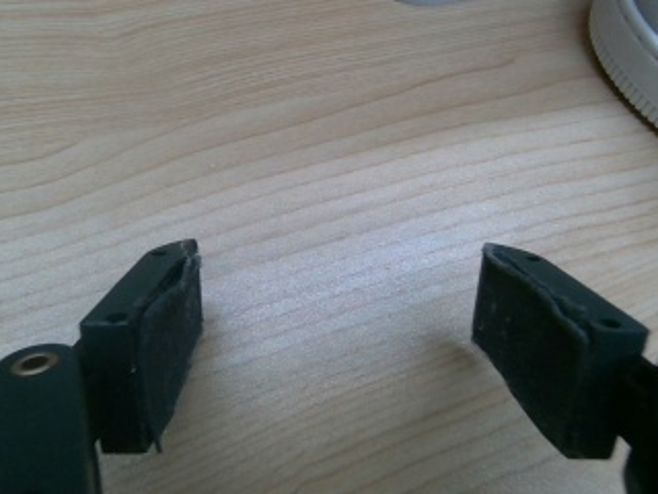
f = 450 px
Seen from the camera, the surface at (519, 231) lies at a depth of 131 millimetres.
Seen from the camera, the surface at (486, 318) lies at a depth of 90 millimetres.
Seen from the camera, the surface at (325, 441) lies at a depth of 95 millimetres.
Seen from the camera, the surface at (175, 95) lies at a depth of 141 millimetres.
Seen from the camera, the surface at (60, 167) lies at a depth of 121 millimetres.
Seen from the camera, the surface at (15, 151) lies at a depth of 121 millimetres.
